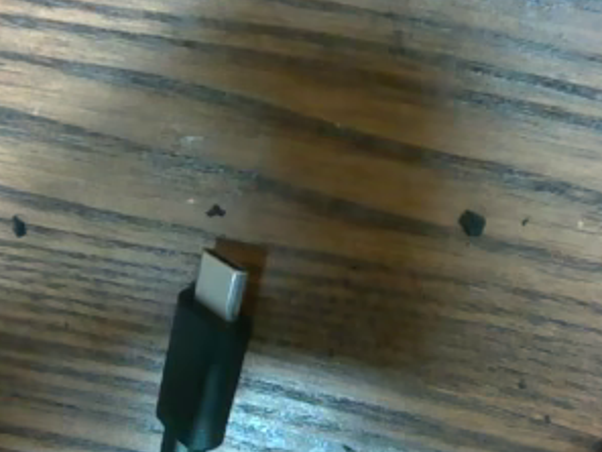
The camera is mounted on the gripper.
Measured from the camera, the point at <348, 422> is 0.099 m away.
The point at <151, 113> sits 0.091 m from the camera.
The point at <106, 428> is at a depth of 0.103 m.
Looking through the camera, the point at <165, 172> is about 0.093 m away.
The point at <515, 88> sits 0.087 m from the camera.
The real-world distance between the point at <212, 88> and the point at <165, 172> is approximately 0.013 m.
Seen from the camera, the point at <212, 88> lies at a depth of 0.090 m.
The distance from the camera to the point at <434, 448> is 0.099 m.
